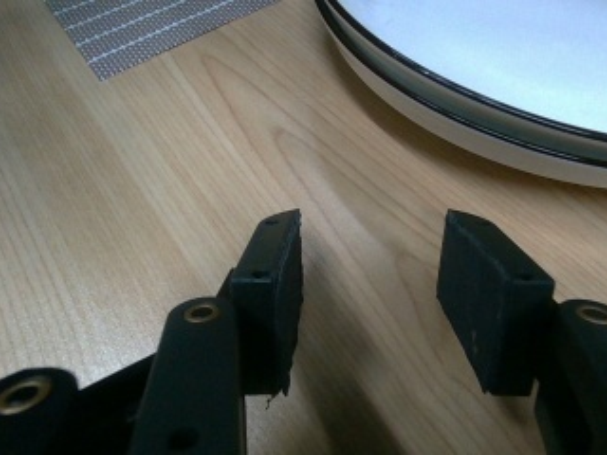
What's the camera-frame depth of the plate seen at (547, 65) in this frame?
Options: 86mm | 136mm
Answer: 136mm
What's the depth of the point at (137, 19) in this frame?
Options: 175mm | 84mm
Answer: 175mm
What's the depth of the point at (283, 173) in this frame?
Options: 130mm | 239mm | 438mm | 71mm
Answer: 130mm
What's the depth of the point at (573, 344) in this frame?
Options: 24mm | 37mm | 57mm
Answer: 57mm
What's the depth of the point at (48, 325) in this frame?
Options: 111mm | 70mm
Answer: 111mm
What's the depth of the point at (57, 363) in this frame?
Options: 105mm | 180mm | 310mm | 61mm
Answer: 105mm
